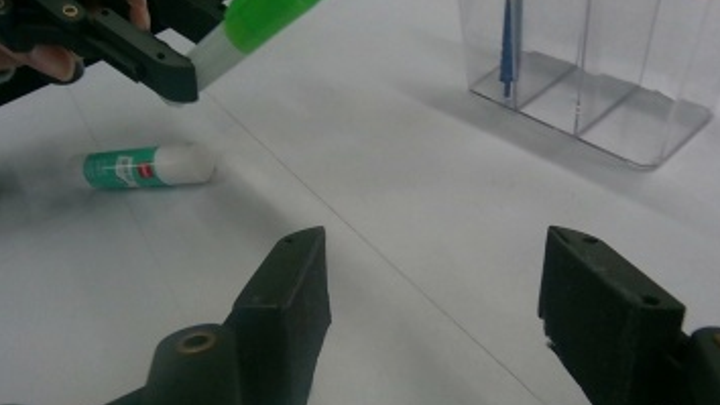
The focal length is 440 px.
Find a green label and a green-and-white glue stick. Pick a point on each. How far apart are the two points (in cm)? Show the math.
Green label: pixel (118, 169), depth: about 27.8 cm
Green-and-white glue stick: pixel (255, 25), depth: about 14.2 cm
Offset across the image: about 13.3 cm
Depth offset = 27.8 - 14.2 = 13.6 cm
Straight-line distance = sqrt(offset across the image^2 + depth offset^2) = sqrt(13.3^2 + 13.6^2) = 19.0 cm
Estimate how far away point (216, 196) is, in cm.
27.3
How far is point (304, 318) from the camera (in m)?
0.079
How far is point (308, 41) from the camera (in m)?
0.384
